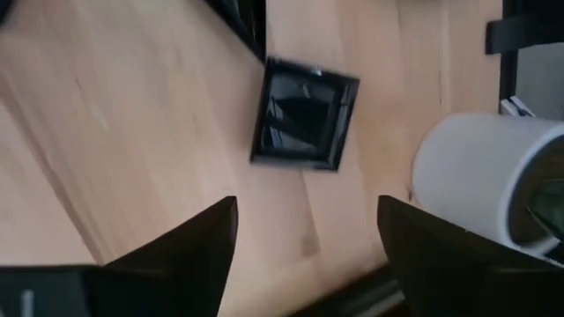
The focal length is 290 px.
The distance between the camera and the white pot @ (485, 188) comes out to 17.8 cm.
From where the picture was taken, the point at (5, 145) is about 13.8 cm away.
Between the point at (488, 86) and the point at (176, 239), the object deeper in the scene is the point at (488, 86).
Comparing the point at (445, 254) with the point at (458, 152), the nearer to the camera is the point at (445, 254).
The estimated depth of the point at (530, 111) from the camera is 27.4 cm.
